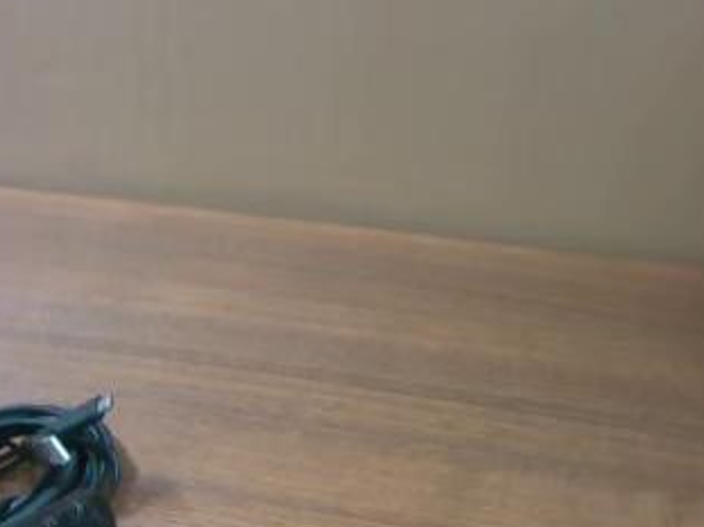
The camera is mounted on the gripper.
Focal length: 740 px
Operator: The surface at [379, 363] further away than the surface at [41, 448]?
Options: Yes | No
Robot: Yes
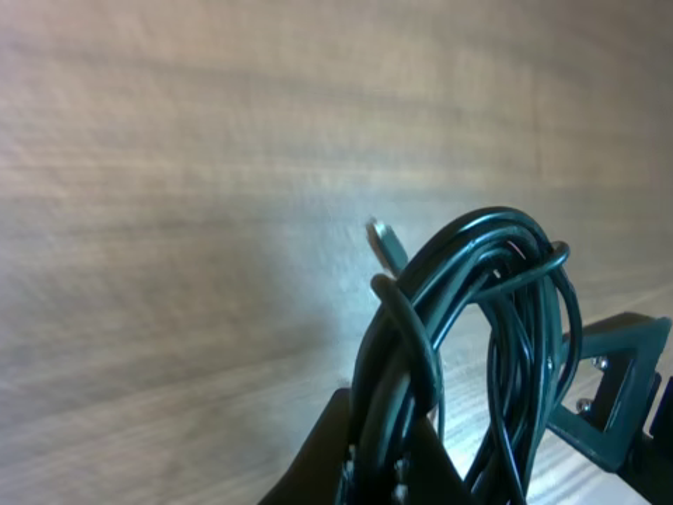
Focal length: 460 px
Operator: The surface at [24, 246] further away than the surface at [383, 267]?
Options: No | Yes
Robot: No
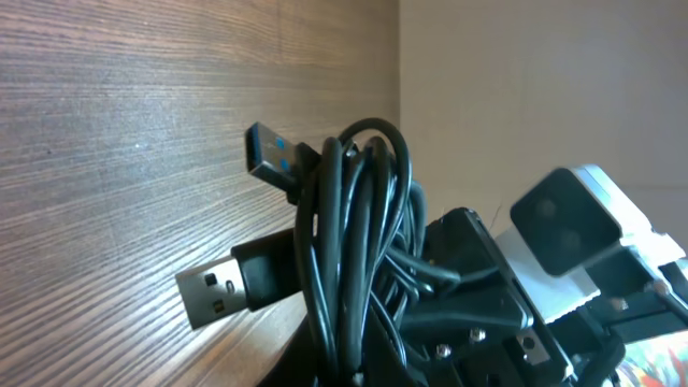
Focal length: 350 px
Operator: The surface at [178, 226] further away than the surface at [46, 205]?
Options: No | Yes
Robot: Yes
